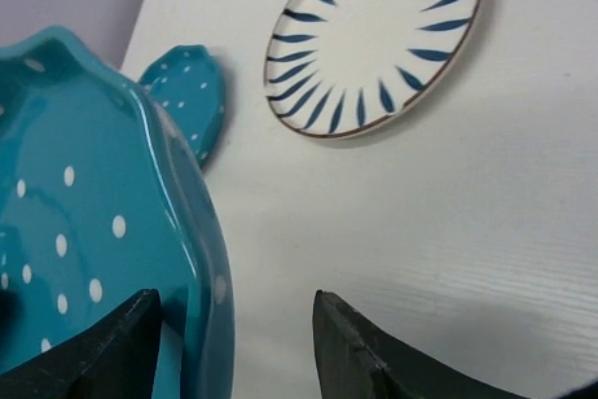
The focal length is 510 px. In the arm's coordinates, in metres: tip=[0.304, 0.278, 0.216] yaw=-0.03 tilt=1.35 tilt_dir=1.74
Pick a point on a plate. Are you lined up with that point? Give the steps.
Plate: pixel (373, 27)
Going straight down, the gripper lands at: (235, 301)
Gap right in the image ≈ -0.032 m (as if seen from straight overhead; perspective puts the point's pixel right of the landing spot)
Gap up in the image ≈ 0.285 m
Image right, in the arm's axes = (cos(yaw), sin(yaw)) = (cos(-0.03), sin(-0.03)) = (1.000, -0.030)
Image up, in the arm's axes = (-sin(yaw), cos(yaw)) = (0.030, 1.000)
Move = gap right × image right + gap up × image up = -0.032 × (1.000, -0.030) + 0.285 × (0.030, 1.000) = (-0.023, 0.286) m
New position = tip + move = (0.304, 0.278) + (-0.023, 0.286) = (0.281, 0.564) m
Length of the move = √((-0.023)² + 0.286²) = 0.287 m
Lined up (within 0.02 m)? 0.287 ≥ 0.02, so no
